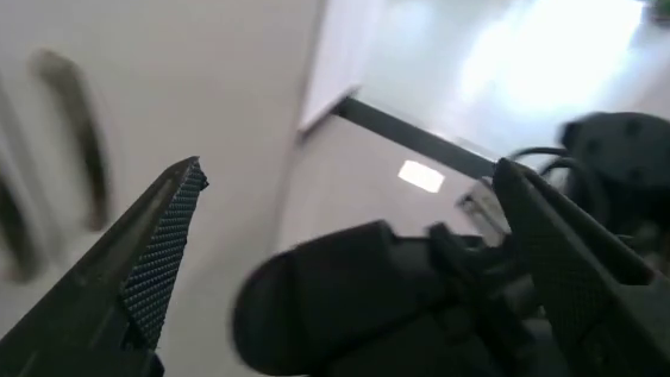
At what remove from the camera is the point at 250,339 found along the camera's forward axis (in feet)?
0.897

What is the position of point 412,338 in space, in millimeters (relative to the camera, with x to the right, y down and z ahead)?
(50, 97, 254)

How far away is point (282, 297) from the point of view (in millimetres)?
283

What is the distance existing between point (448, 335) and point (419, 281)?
38mm

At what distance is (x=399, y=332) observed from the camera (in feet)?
0.843

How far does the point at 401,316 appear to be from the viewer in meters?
0.259

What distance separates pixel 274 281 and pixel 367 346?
8.5cm

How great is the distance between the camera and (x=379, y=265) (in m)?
0.277

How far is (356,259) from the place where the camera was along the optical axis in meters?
0.282

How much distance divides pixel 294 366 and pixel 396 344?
0.069 metres

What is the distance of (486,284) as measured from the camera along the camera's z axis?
254 millimetres

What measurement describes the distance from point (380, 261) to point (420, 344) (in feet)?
0.196

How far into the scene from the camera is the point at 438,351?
0.808ft

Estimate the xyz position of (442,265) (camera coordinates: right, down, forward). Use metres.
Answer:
(0.075, 0.054, 0.276)

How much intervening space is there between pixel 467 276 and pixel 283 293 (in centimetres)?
12.9

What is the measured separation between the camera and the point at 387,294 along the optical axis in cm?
26.6

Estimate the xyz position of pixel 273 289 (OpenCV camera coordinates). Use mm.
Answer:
(-47, 76, 291)
